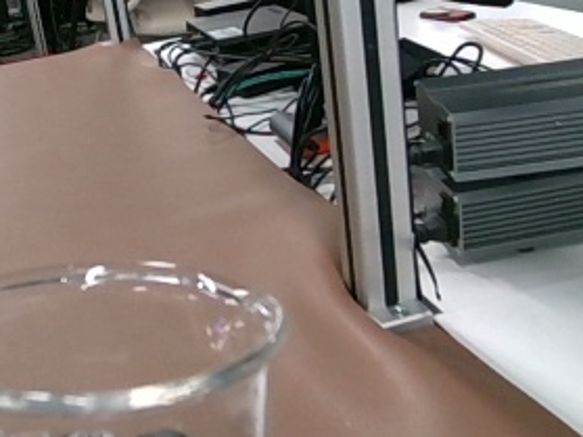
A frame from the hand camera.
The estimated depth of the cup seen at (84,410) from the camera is 0.10 metres.
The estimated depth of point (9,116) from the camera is 1.21 metres.
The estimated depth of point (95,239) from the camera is 0.76 metres.
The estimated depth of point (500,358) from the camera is 0.55 metres.
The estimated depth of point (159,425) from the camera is 0.10 metres.
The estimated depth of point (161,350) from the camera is 0.14 metres.
